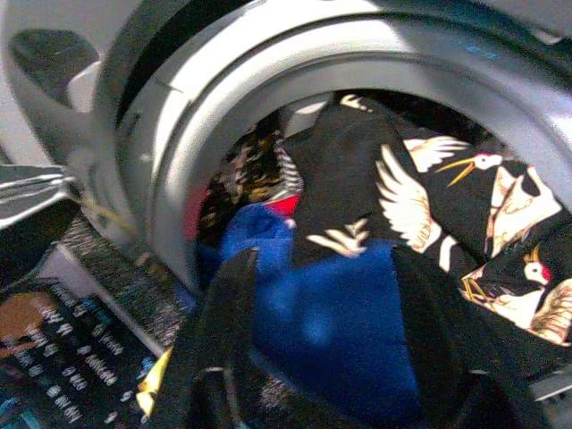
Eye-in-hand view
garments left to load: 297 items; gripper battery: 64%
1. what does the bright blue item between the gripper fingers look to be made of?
soft fabric
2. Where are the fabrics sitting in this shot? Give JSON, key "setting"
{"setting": "in the round opening of a front-loading laundry machine"}
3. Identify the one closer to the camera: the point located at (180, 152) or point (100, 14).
point (100, 14)
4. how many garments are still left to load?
297 items
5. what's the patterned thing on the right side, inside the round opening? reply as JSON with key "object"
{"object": "black fabric with a crane print"}
